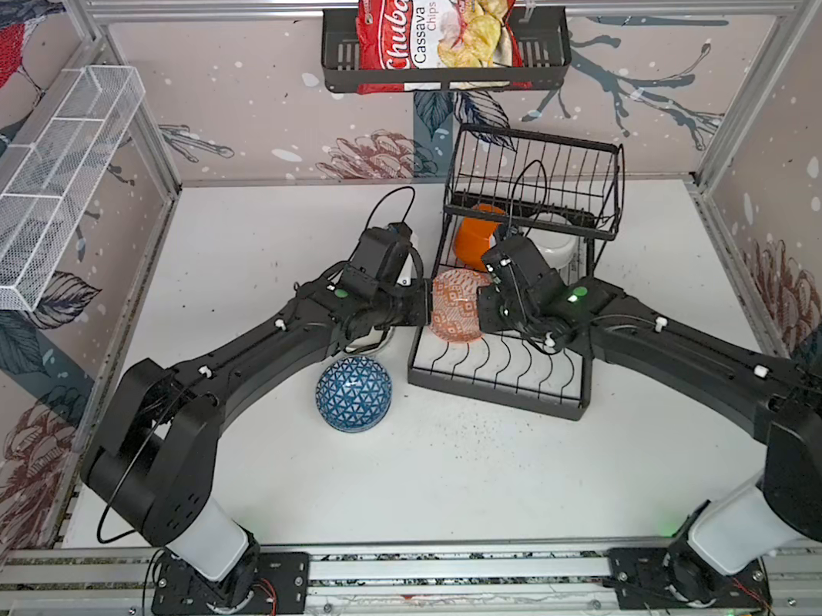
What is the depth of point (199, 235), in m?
1.161
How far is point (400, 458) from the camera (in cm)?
86.2
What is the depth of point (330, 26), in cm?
93.7
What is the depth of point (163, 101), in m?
1.115
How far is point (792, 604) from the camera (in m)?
0.730
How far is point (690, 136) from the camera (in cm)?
120.2
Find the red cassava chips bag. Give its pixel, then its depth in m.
(403, 24), 0.879 m
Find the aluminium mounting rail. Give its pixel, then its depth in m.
(392, 580), 0.760 m
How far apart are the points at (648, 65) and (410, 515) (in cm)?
89.8
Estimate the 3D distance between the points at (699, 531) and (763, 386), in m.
0.266
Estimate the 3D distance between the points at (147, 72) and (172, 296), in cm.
42.9
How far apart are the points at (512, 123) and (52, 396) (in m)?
0.965
